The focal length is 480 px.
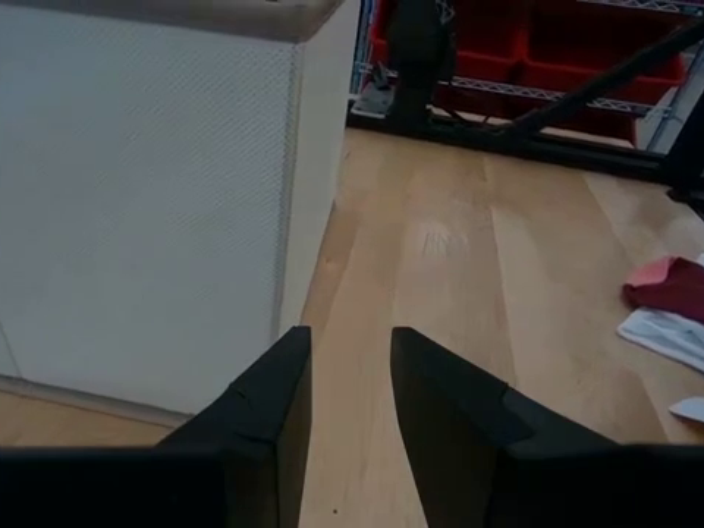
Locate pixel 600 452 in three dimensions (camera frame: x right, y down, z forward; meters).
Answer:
(0.022, 0.017, 0.044)

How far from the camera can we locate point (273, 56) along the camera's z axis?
137 millimetres

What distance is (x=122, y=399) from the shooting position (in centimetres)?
23.5

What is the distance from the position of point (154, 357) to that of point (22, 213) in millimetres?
83

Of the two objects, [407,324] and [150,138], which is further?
[407,324]

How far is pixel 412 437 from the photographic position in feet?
0.299

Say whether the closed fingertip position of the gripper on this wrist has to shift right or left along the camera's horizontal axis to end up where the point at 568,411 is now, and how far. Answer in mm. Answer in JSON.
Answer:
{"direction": "right", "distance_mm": 130}

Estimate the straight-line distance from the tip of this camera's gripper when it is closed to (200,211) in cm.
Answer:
9.0

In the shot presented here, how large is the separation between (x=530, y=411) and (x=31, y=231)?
0.634ft

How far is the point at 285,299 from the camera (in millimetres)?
205

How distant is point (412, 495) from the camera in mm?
234

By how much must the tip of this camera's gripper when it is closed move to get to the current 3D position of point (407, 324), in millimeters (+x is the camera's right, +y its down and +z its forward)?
(38, 23, 230)

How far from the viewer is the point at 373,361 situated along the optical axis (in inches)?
12.01

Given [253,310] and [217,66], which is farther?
[253,310]

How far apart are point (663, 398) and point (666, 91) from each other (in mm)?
1919

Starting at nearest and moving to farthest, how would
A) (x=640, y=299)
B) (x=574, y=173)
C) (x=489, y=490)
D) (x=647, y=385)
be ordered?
(x=489, y=490), (x=647, y=385), (x=640, y=299), (x=574, y=173)

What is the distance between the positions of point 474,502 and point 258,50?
0.126m

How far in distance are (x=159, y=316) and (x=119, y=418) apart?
0.080 m

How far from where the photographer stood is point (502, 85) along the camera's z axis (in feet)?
5.850

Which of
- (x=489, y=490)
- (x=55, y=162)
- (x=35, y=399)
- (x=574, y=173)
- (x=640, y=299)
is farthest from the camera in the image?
(x=574, y=173)

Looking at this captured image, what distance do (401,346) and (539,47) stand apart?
202.6 cm

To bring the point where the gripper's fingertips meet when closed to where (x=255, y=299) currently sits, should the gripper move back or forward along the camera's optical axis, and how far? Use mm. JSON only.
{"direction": "forward", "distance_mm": 81}

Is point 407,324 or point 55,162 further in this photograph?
point 407,324

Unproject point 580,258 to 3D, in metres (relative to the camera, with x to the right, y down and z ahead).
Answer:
(0.209, -0.005, 0.457)

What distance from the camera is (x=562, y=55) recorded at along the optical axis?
1.827 meters

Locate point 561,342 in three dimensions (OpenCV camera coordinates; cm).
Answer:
(14.7, 5.6, 35.0)

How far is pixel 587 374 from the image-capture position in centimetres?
32.6
